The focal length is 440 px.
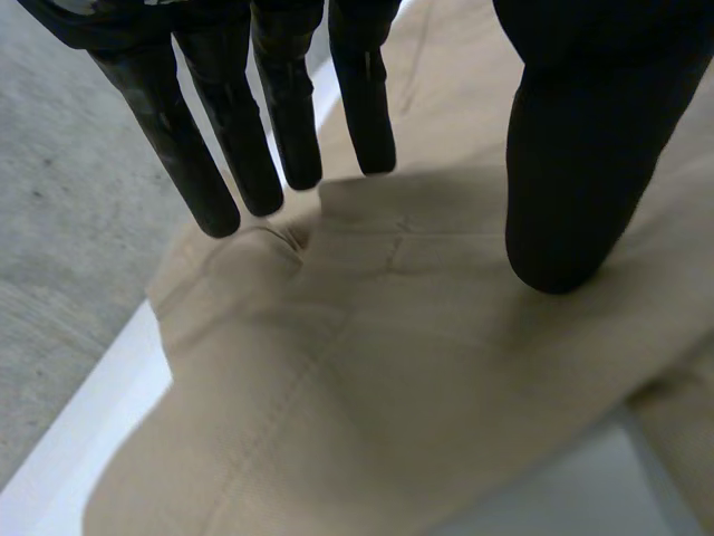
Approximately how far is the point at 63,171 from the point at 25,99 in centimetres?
8.2

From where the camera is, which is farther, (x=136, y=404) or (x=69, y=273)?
(x=69, y=273)

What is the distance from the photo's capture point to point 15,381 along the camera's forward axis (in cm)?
41.2

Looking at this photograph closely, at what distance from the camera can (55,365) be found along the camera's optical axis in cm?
43.7

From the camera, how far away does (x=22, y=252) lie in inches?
17.24

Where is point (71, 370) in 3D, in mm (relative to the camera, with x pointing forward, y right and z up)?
(446, -294, -101)

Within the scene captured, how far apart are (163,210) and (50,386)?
0.24m

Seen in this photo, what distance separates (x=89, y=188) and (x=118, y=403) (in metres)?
0.27

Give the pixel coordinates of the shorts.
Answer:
(368, 369)

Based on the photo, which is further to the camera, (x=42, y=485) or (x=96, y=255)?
(x=96, y=255)

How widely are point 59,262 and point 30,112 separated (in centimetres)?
16.8

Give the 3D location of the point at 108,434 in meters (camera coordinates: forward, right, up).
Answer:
(0.332, -0.191, -0.125)

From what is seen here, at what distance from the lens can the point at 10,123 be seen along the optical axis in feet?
1.49

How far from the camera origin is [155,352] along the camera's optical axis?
0.38 meters

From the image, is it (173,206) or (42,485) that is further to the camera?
(173,206)

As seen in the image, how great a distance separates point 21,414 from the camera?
16.14 inches

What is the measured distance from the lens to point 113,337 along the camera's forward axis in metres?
0.48

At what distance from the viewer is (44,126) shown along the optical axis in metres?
0.47
